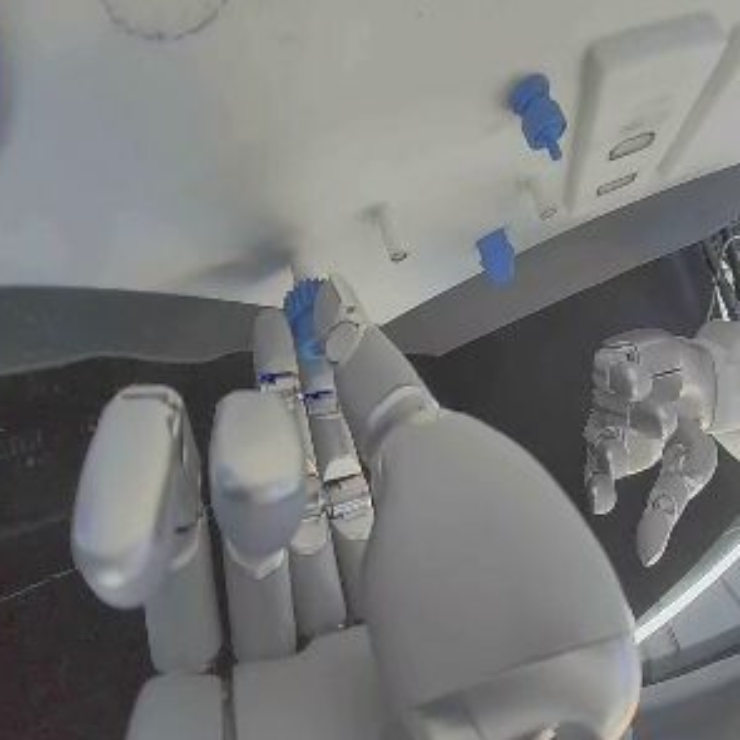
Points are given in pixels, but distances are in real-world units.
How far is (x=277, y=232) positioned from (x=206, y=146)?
0.156 ft

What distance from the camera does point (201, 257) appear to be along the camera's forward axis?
0.378ft

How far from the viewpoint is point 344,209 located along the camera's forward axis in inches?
4.98

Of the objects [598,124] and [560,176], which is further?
[560,176]

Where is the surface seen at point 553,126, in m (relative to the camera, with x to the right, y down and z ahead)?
(0.055, -0.063, 0.086)

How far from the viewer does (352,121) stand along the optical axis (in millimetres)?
88

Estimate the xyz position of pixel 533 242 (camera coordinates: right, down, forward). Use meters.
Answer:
(0.121, -0.080, 0.231)

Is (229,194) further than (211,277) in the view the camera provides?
No

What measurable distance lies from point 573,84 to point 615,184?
3.50 inches

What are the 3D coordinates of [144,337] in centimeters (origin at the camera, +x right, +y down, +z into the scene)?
(-11.0, -1.5, 14.6)

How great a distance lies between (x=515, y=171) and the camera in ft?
0.445

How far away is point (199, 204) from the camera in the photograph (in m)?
0.092

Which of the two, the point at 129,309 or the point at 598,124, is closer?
the point at 598,124

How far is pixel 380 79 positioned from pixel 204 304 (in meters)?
0.110

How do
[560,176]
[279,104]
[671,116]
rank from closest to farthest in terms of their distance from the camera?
[279,104] < [671,116] < [560,176]

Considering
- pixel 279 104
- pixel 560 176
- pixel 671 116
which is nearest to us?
pixel 279 104

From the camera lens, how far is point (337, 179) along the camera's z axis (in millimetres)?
109

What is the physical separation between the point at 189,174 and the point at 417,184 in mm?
82

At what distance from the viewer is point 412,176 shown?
4.77 inches

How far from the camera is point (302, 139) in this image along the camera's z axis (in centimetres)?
8.7

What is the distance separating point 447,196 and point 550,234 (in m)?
0.130

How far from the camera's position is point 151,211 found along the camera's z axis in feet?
0.276

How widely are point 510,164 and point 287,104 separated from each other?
0.098 m
